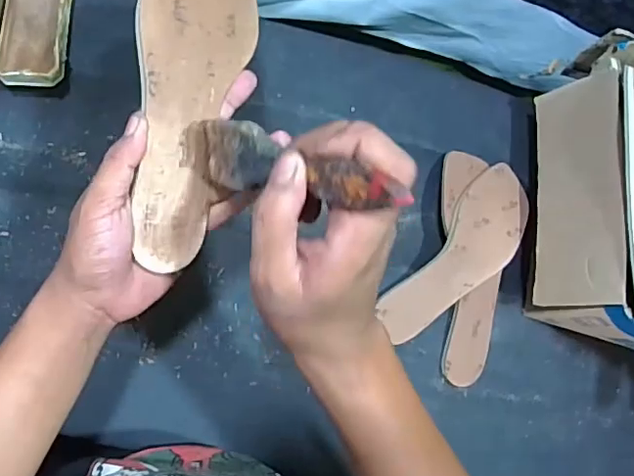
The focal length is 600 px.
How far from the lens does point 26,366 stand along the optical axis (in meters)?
0.337

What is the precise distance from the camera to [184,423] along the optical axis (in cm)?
53.7

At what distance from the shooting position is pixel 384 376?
0.346 m

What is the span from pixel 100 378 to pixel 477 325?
1.305 ft

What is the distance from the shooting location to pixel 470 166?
0.659 m

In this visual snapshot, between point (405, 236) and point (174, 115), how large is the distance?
0.358 meters

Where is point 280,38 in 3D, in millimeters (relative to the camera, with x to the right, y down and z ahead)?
(-29, -212, 625)

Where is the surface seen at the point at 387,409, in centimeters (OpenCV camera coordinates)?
(4.6, 9.8, 34.7)

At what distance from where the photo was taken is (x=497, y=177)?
65.8 centimetres

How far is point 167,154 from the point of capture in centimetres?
35.8

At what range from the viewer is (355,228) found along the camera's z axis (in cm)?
28.1

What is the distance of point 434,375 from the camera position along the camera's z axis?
63.6 cm

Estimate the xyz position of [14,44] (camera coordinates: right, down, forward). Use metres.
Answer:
(-0.293, -0.205, 0.535)

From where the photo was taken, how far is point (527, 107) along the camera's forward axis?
2.303ft
